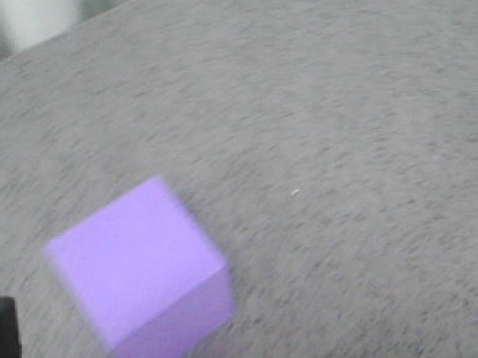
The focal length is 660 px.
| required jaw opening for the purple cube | 6.2 cm |
